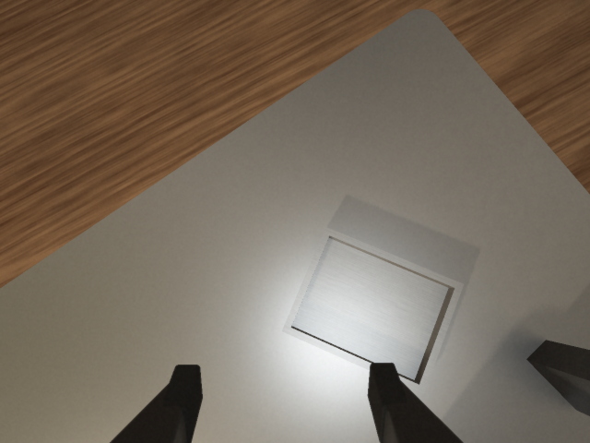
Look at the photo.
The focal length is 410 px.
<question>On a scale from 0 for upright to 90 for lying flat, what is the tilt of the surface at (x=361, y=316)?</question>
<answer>Approximately 90°</answer>
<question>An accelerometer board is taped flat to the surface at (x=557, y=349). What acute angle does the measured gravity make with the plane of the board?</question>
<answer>Approximately 0°</answer>
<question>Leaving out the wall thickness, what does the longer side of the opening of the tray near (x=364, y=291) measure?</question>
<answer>Approximately 95mm</answer>
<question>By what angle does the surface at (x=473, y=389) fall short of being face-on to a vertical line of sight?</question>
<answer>Approximately 0°</answer>
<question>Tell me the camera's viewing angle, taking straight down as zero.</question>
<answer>Approximately 9°</answer>
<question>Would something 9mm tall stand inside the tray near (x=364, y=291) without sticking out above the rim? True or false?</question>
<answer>True</answer>
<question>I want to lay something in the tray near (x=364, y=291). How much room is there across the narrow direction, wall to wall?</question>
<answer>Approximately 71mm</answer>
